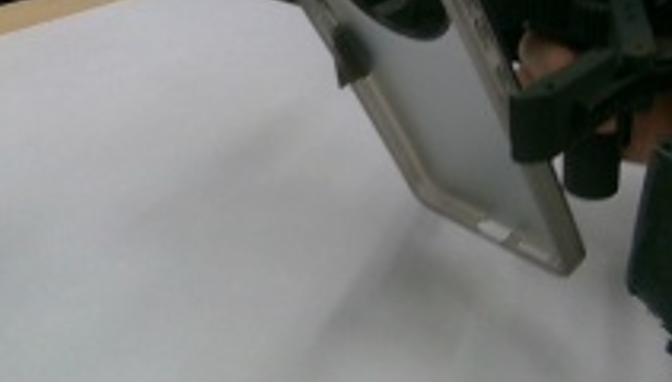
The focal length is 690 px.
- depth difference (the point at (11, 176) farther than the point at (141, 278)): 0.044 metres
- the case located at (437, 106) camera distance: 0.254 metres
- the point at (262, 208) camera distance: 0.351 metres
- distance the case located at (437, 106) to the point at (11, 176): 0.218 metres
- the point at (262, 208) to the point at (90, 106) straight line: 0.142 metres
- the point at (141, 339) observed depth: 0.261 metres
